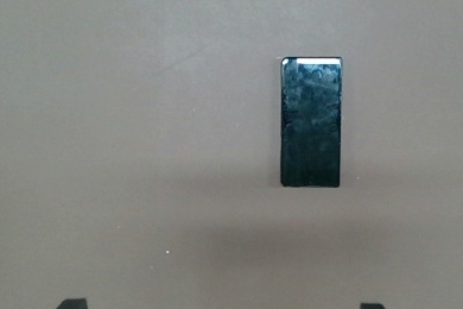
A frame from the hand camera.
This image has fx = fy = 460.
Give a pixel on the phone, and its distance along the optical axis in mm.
(311, 121), 554 mm
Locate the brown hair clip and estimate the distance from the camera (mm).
This photo doesn't show any brown hair clip.
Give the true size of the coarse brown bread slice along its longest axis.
This image doesn't seem to have a coarse brown bread slice in it.
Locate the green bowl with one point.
I don't see the green bowl anywhere in the frame.
